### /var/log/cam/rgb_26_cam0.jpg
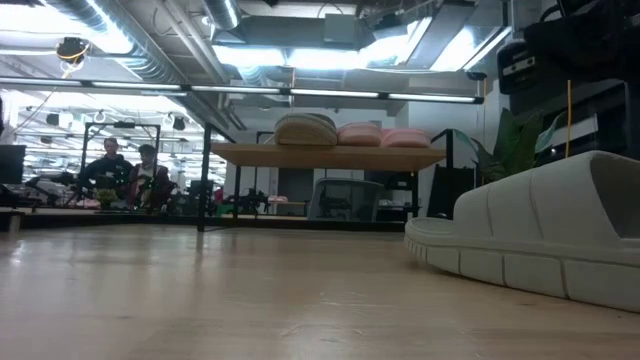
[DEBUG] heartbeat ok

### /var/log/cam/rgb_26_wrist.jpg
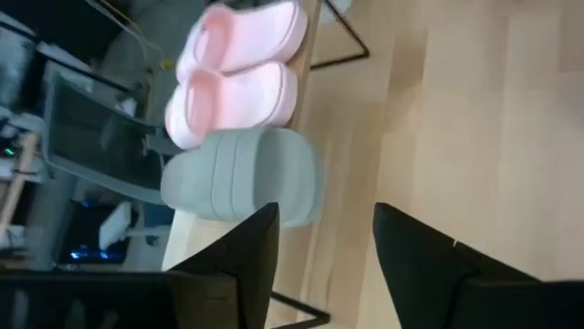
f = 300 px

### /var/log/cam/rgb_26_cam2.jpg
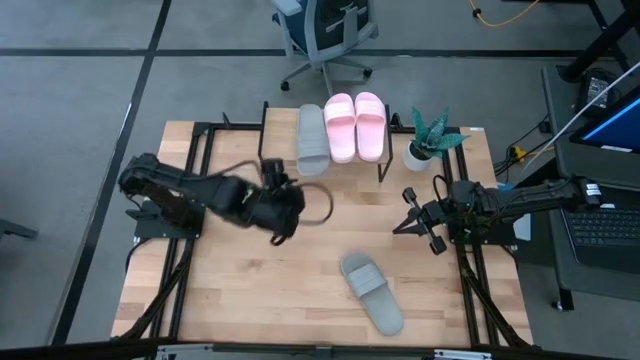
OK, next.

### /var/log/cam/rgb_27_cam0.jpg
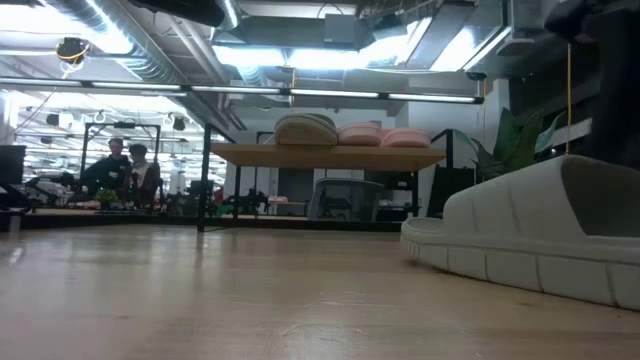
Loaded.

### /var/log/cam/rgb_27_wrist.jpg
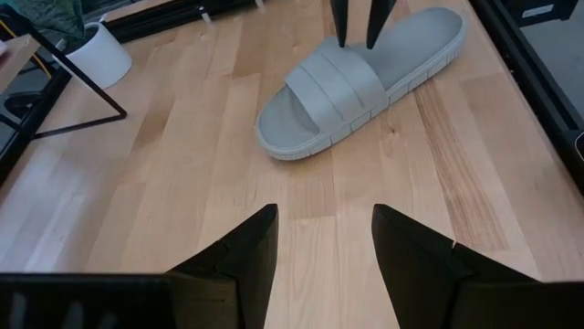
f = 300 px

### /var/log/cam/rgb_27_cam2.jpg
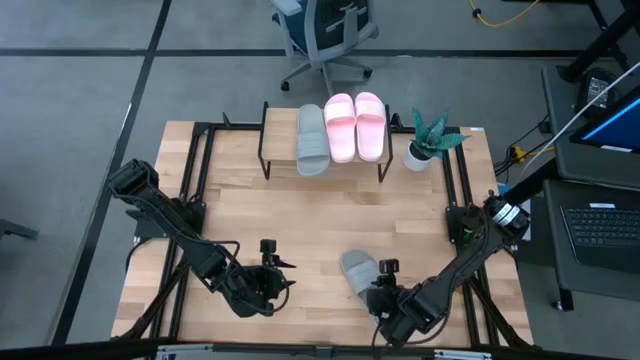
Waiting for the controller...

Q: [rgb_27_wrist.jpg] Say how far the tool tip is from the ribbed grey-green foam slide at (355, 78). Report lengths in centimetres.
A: The ribbed grey-green foam slide at (355, 78) is 20.7 centimeters away.
